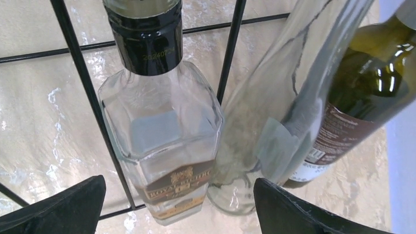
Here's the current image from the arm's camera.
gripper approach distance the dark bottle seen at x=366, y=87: 7.2 cm
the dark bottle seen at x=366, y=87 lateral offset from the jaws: 13.8 cm right
